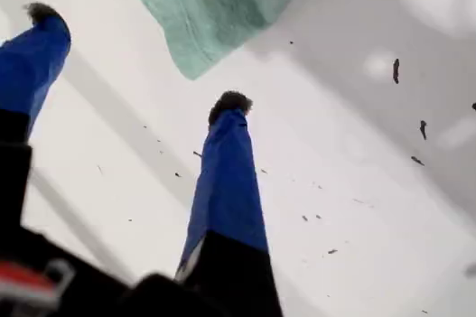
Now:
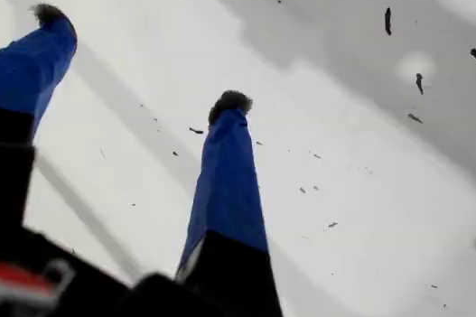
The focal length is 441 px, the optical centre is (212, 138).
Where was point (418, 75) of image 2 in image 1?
[422, 122]
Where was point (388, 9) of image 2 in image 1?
[397, 60]
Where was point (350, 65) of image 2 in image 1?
[357, 107]
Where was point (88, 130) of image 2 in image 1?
[88, 148]
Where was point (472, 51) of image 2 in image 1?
[474, 105]
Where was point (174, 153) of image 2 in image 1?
[176, 175]
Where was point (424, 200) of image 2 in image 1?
[421, 234]
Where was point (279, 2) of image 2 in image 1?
[291, 45]
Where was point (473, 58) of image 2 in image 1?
[474, 111]
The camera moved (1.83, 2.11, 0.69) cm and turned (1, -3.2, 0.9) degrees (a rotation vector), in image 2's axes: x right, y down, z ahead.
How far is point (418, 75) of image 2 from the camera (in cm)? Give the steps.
Match in image 1: (422, 122)
Lens distortion: small
Without the rotation = (422, 122) rotated by (-1, 3.2, -0.9) degrees = (453, 126)
Parallax in y = 126 − 75 = 51 px
Pixels from centre = 126 − 138 = -12 px
Depth = (focal length × move down − pixels from centre × move ahead) ÷ parallax = (441 × 2.11 − (-12) × 0.69) ÷ 51 = (930.51 − (-8.28)) ÷ 51 = 938.79 ÷ 51 = 18.4 cm
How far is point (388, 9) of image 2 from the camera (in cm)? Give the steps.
Match in image 1: (397, 60)
Lens distortion: small
Without the rotation = (397, 60) rotated by (-1, 3.2, -0.9) degrees = (425, 63)
Parallax in y = 63 − 9 = 54 px
Pixels from centre = 63 − 138 = -75 px
Depth = (focal length × move down − pixels from centre × move ahead) ÷ parallax = (441 × 2.11 − (-75) × 0.69) ÷ 54 = (930.51 − (-51.75)) ÷ 54 = 982.26 ÷ 54 = 18.2 cm
